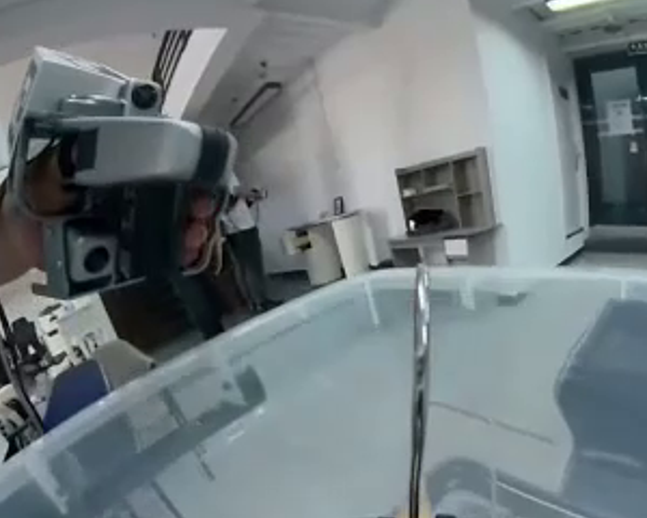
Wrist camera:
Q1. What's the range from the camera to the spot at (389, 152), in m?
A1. 3.306 meters

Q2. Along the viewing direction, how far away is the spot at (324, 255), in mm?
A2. 3955 millimeters

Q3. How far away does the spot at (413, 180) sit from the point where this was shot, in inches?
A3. 121.1 inches

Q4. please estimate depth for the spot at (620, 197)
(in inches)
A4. 129.4 inches

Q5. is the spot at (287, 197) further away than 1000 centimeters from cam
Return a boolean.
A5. False

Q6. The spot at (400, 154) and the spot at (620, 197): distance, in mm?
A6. 3012 millimeters

